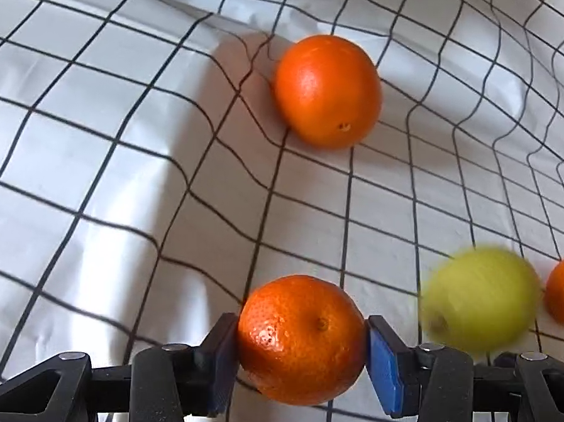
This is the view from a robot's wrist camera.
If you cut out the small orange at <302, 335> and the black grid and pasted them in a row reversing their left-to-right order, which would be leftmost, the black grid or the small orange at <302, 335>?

the small orange

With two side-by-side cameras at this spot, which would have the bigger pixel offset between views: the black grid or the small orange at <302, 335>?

the small orange

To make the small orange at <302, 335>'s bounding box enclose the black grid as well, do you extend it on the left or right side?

left

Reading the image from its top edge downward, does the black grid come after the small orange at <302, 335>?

no

